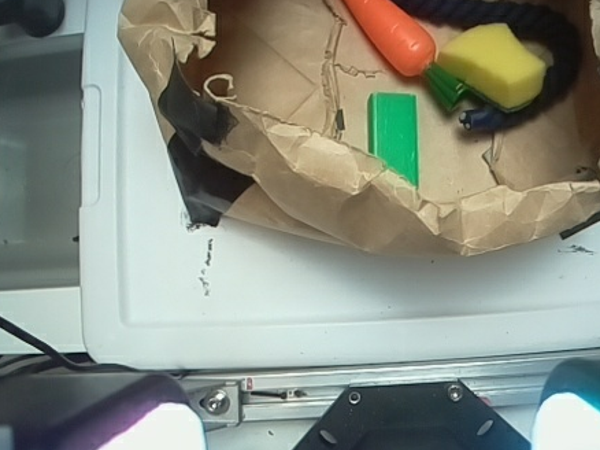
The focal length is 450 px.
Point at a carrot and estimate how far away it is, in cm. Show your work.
Pixel: (384, 19)
Edge pixels: (363, 33), (393, 3)
Size in pixels = sqrt((393 - 363)^2 + (33 - 3)^2) = 42 px
Real size: about 2.6 cm
Distance = focal length * real size / size in pixels = 450 * 2.6 / 42 = 27.9 cm
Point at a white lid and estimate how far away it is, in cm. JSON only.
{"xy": [389, 291], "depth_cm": 29.0}
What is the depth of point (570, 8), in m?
0.277
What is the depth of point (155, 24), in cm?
21.0
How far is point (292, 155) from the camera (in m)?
0.187
